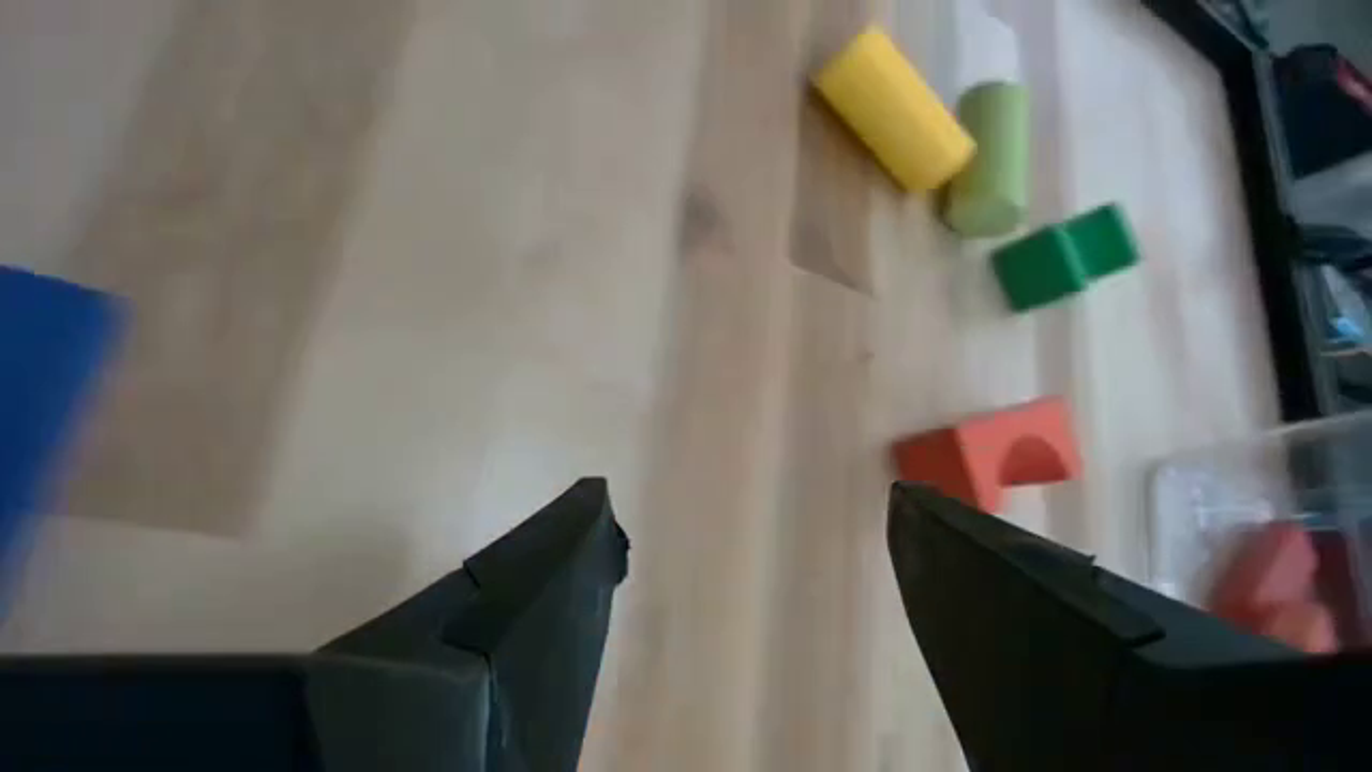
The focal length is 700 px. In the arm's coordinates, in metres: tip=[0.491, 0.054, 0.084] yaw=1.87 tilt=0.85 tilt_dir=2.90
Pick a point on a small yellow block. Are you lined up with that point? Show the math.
Small yellow block: at (869, 82)
Spot straight below the gripper: (575, 555)
Error right in the image ~ 0.087 m
Error up in the image ~ 0.167 m
Image right, in the arm's axes = (cos(yaw), sin(yaw)) = (cos(1.87), sin(1.87)) = (-0.295, 0.956)
Image up, in the arm's axes = (-sin(yaw), cos(yaw)) = (-0.956, -0.295)
Move = error right * image right + error up * image up = 0.087 * (-0.295, 0.956) + 0.167 * (-0.956, -0.295) = (-0.185, 0.034) m
Goal = tip + move = (0.491, 0.054) + (-0.185, 0.034) = (0.306, 0.088) m
Distance to move = sqrt((-0.185)**2 + 0.034**2) = 0.188 m
Lined up (within 0.02 m)? 0.188 >= 0.02, so no
